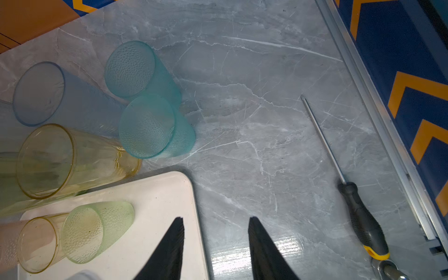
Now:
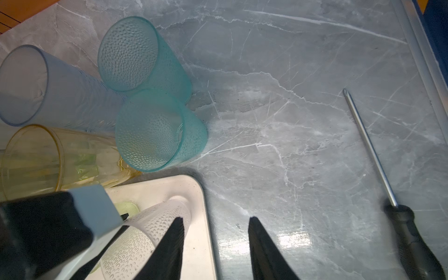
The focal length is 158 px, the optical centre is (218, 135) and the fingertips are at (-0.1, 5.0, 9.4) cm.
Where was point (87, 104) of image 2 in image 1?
[92, 110]
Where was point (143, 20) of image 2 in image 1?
[143, 43]
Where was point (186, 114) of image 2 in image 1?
[177, 113]
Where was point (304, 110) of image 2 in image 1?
[273, 112]
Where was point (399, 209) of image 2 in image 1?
[346, 184]
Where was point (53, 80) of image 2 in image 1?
[68, 89]
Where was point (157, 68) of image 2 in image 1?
[154, 79]
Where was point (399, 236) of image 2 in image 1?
[349, 206]
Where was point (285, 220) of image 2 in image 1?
[262, 204]
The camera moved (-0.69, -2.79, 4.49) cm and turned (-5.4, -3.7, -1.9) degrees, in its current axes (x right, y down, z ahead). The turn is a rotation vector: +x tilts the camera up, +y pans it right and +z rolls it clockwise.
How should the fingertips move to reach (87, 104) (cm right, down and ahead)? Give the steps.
Match in image 1: (92, 110)
Lens distortion: small
Without the rotation = (92, 110) rotated by (5.4, 3.7, 1.9) degrees = (107, 92)
Shift in x = 107 - 87 = 20 px
Pixels from centre = 107 - 218 = -111 px
Depth = (focal length * move right - pixels from centre * move ahead) / shift = (158 * (-0.69) - (-111) * 4.49) / 20 = (-109.02 - (-498.39)) / 20 = 389.37 / 20 = 19.5 cm
Right of the camera ≈ -16.3 cm
Down from the camera ≈ -3.6 cm
From the fingertips = (right, down, depth) - fingertips = (-16.3, -3.6, 19.5) - (-0.1, 5.0, 9.4) = (-16.2, -8.6, 10.1) cm
Between the fingers? no
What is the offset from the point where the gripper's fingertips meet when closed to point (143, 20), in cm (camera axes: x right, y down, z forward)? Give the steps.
Match in image 1: (143, 43)
Lens distortion: small
Without the rotation = (143, 43) rotated by (5.4, 3.7, 1.9) degrees = (154, 22)
Shift in x = 154 - 143 = 11 px
Pixels from centre = 154 - 218 = -64 px
Depth = (focal length * move right - pixels from centre * move ahead) / shift = (158 * (-0.69) - (-64) * 4.49) / 11 = (-109.02 - (-287.36)) / 11 = 178.34 / 11 = 16.2 cm
Right of the camera ≈ -7.7 cm
Down from the camera ≈ -11.1 cm
From the fingertips = (right, down, depth) - fingertips = (-7.7, -11.1, 16.2) - (-0.1, 5.0, 9.4) = (-7.6, -16.1, 6.8) cm
Between the fingers? no
